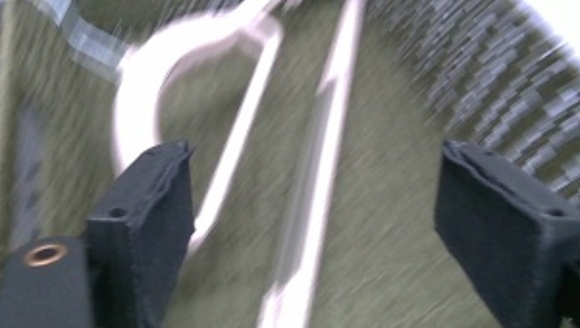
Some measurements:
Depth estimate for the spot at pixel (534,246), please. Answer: The camera is 72mm from the spot at pixel (534,246).
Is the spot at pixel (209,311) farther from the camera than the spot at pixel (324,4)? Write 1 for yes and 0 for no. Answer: 0
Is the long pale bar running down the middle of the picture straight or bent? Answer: It looks straight
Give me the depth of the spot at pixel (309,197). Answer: 281mm, roughly.
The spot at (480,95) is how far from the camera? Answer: 264mm or so.
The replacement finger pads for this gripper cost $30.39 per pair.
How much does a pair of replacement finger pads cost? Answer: A pair of replacement finger pads costs $30.39.
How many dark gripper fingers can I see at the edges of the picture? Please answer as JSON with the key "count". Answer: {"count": 2}
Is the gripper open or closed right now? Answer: It is open
